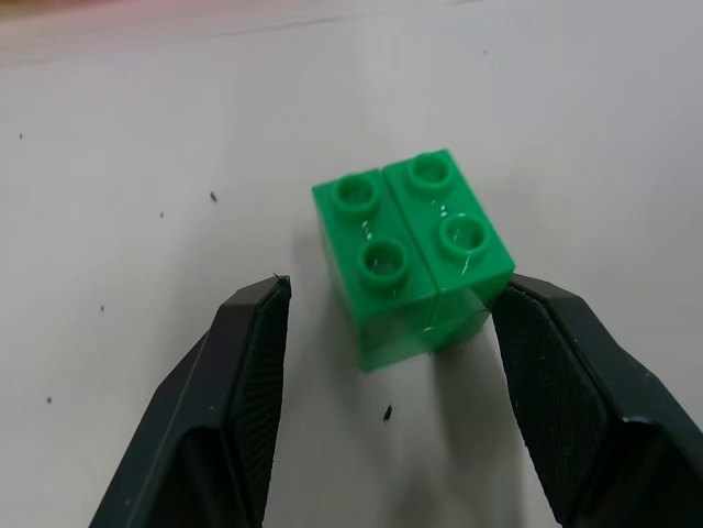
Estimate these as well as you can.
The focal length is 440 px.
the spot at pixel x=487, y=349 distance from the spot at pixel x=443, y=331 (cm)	2.0
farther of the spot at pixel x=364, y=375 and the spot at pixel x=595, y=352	spot at pixel x=364, y=375
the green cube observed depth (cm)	9.2
